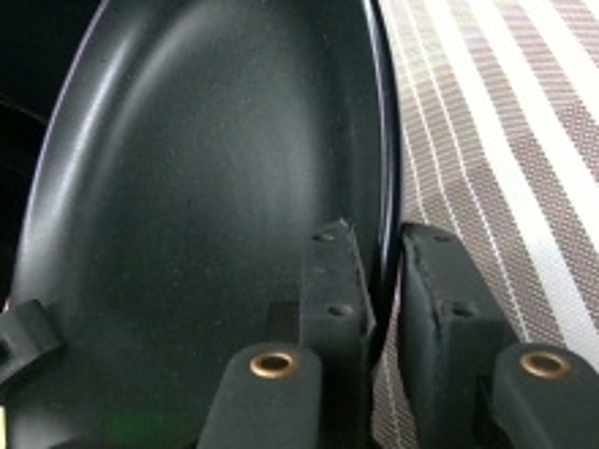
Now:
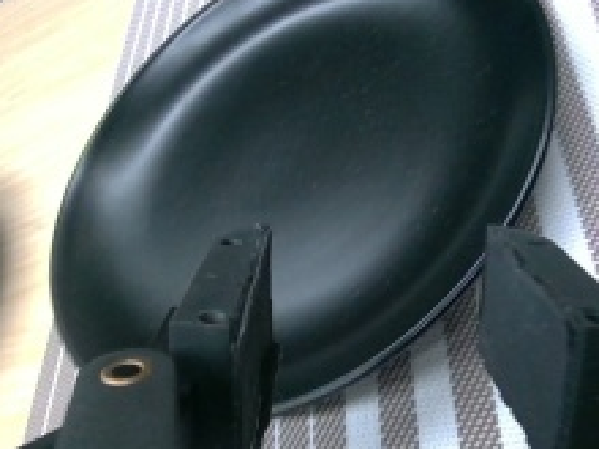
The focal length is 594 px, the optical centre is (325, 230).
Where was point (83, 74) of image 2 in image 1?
hidden
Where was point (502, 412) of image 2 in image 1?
out of view
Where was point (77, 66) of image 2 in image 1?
hidden
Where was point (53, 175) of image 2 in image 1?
hidden
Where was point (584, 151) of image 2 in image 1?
out of view
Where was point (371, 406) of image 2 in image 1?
out of view
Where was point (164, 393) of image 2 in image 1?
on the gripper
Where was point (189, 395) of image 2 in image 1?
on the gripper
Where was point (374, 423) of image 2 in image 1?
out of view
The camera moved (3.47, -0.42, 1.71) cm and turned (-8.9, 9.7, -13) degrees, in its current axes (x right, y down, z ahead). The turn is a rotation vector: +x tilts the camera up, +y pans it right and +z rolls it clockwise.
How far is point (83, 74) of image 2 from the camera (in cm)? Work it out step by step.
Same point in image 1: hidden, so can't triangulate
Depth ≈ 38.8 cm
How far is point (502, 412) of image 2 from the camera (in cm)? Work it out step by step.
Same point in image 1: out of view, so can't triangulate
Depth ≈ 15.8 cm
